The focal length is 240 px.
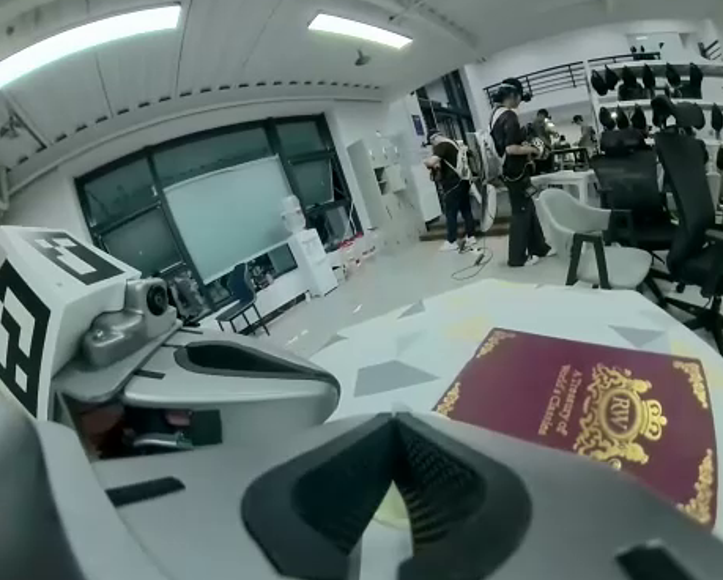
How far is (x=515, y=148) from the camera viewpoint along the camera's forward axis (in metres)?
1.471

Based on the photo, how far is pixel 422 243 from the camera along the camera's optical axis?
3713 mm

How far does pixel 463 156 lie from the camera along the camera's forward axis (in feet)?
7.987

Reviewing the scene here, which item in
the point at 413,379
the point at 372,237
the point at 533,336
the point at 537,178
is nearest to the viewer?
the point at 533,336

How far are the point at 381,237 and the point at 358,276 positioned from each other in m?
0.839

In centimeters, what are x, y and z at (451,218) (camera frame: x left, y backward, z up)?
(-111.8, -279.6, 92.2)

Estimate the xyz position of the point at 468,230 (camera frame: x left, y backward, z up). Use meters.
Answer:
(-1.400, -2.886, 0.798)

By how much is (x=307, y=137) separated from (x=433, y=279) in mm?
3068

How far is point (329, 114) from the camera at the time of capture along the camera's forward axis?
3315 millimetres

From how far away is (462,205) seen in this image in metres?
2.734

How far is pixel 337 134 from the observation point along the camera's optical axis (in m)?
3.406

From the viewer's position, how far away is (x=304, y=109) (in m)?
3.125

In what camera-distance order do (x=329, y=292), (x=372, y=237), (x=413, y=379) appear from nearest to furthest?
(x=413, y=379) < (x=329, y=292) < (x=372, y=237)

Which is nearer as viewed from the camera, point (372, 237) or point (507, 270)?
point (507, 270)

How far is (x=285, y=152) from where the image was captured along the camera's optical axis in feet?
10.703

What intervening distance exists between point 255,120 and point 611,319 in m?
4.093

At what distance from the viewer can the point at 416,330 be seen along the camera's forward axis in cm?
38.2

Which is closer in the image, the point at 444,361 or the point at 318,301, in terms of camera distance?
the point at 444,361

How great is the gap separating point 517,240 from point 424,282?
1001 millimetres

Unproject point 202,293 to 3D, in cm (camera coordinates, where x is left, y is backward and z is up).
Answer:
(203.8, -280.8, -3.8)

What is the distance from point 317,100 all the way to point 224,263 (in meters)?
2.658

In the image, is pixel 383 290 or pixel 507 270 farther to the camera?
pixel 383 290

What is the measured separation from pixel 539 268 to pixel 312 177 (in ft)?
11.292
